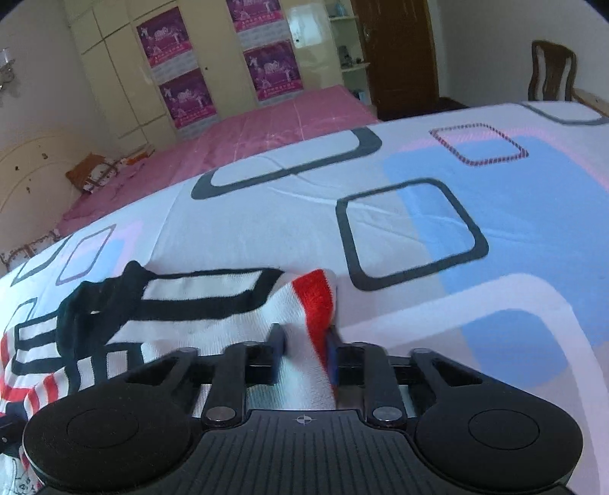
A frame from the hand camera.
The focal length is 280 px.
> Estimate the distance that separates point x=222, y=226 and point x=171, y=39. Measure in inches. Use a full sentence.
Taking depth into account, point x=222, y=226 and point x=171, y=39 are 91.2 inches apart.
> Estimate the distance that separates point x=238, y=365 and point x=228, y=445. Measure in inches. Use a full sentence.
Taking depth into account, point x=238, y=365 and point x=228, y=445 are 1.4 inches apart.
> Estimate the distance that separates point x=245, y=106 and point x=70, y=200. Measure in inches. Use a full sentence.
Taking depth into account, point x=245, y=106 and point x=70, y=200 are 60.1 inches apart.
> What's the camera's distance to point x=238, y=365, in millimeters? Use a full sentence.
The distance between the lens and point x=238, y=365 is 80 millimeters.
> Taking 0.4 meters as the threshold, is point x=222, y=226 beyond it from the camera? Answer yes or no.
no
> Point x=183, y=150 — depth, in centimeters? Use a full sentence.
In camera coordinates, point x=183, y=150 has a depth of 151.2 centimeters.
